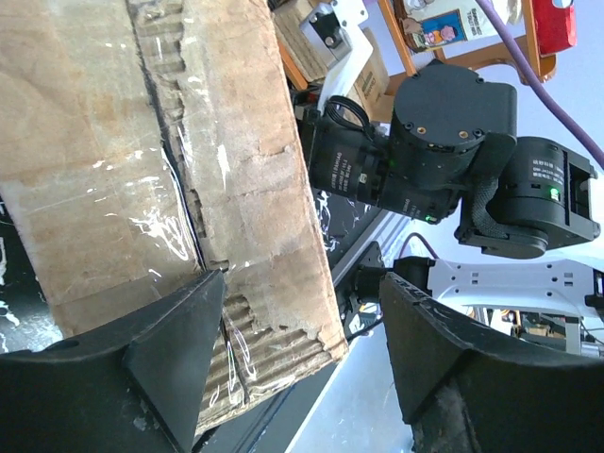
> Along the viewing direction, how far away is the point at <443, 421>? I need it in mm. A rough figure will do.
83 mm
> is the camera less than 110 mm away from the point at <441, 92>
No
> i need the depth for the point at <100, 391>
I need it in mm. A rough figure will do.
62 mm
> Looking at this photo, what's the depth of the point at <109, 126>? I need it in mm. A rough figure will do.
127 mm
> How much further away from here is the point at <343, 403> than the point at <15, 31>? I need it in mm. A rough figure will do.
496 mm
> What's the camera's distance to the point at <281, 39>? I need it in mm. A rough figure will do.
477 mm
